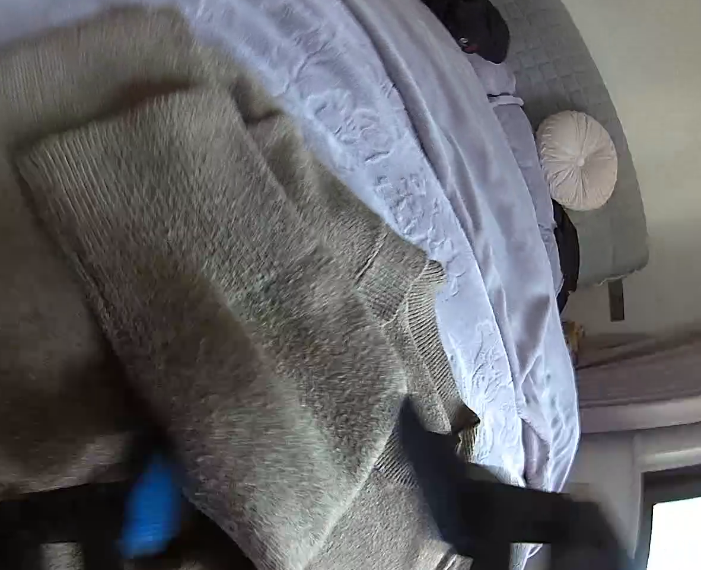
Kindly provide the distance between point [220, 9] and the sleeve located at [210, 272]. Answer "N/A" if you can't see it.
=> 0.198 meters
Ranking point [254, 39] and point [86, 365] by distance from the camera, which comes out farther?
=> point [254, 39]
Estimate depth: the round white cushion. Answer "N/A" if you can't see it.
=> 1.141 meters
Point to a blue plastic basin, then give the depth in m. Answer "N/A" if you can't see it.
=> N/A
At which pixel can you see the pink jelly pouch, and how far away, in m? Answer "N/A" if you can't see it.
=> N/A
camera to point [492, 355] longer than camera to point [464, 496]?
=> yes
